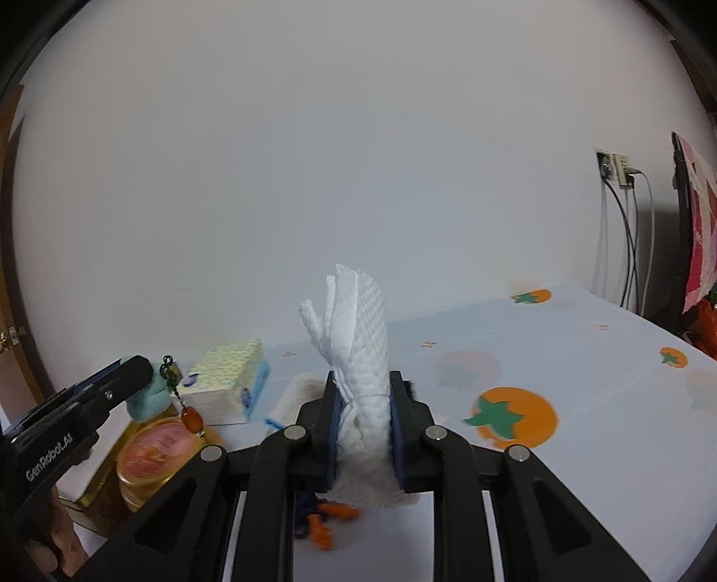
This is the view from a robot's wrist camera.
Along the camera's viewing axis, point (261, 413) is 29cm out.
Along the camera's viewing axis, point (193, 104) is 31cm out.
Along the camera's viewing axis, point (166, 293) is 42cm out.
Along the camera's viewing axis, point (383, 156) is 38cm out.
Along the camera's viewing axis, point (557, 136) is 38cm out.
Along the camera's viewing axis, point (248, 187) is 38cm out.
